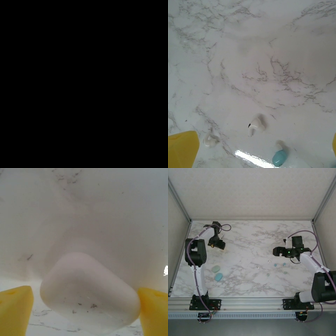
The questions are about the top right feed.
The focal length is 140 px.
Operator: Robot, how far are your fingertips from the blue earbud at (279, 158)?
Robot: roughly 10.4 cm
